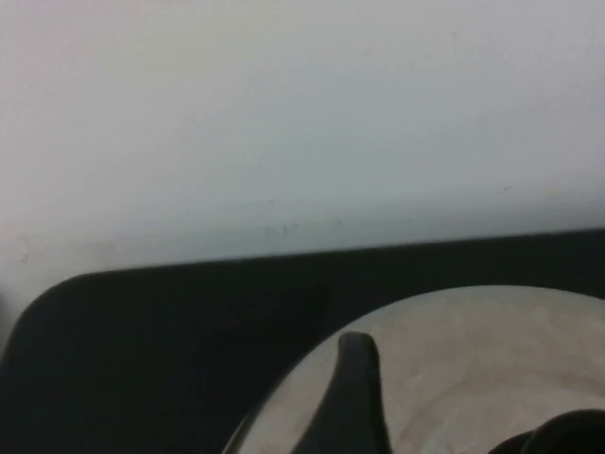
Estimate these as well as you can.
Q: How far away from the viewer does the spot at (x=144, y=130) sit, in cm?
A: About 28.6 cm.
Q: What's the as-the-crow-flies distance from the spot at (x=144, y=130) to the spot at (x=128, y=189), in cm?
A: Looks like 3.9 cm.
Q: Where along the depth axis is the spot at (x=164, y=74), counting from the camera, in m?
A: 0.266 m.
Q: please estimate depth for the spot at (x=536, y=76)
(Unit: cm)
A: Estimated at 27.3 cm.
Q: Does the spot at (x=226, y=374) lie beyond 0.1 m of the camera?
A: yes
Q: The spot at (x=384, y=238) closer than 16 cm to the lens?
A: no
